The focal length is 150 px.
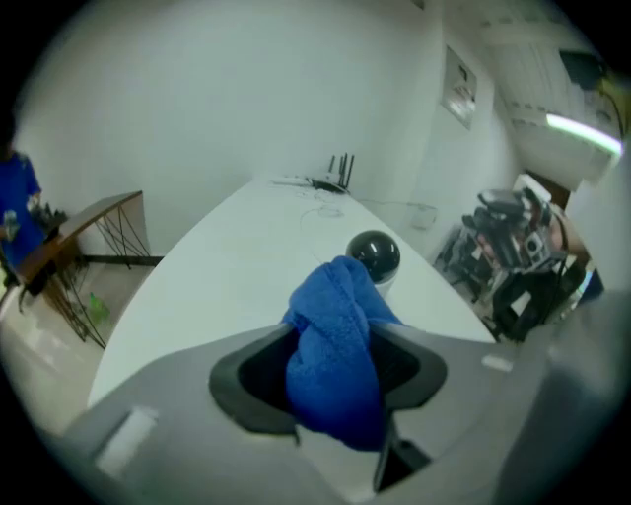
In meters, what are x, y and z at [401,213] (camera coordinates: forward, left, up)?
(1.056, -0.637, 0.292)

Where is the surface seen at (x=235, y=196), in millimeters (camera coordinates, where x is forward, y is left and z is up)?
(536, 344, 220)

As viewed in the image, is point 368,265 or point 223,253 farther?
point 223,253

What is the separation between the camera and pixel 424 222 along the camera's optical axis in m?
1.123

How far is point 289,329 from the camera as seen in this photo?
0.311 feet

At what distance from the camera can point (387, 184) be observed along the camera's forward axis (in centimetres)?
102.8

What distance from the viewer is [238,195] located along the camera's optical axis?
0.548 meters

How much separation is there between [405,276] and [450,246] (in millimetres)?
1773

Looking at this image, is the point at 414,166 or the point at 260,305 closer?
the point at 260,305

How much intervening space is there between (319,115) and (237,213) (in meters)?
0.817

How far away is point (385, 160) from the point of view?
926mm

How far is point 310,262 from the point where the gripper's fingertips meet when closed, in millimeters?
175

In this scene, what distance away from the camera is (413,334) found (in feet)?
0.239

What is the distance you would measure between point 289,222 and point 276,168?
67.5 cm

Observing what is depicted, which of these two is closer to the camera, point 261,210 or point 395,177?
point 261,210

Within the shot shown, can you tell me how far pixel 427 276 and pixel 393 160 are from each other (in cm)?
101.4

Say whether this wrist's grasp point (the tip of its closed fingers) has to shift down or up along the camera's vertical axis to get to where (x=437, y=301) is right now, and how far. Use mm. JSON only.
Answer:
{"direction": "down", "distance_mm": 43}

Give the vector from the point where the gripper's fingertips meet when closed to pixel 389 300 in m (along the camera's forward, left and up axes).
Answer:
(0.118, -0.109, -0.029)

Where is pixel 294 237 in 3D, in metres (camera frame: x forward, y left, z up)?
(0.346, 0.061, 0.032)

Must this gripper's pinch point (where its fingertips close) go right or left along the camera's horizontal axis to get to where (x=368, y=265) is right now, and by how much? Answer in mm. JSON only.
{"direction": "right", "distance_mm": 42}

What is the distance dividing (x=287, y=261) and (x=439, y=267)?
206.5 cm

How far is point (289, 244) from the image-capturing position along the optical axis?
32.0 centimetres

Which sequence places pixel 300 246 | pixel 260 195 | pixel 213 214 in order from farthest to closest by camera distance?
1. pixel 260 195
2. pixel 213 214
3. pixel 300 246

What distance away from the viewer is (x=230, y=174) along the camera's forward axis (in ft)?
2.679

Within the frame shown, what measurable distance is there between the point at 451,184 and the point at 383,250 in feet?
4.745

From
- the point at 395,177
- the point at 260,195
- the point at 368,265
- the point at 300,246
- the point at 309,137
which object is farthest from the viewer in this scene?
the point at 395,177

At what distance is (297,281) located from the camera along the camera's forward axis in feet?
0.779
